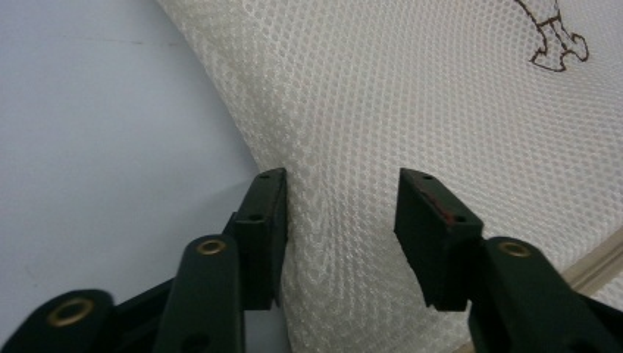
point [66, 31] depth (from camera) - 13.1cm.
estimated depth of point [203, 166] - 11.8cm.
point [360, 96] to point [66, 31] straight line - 12.4cm.
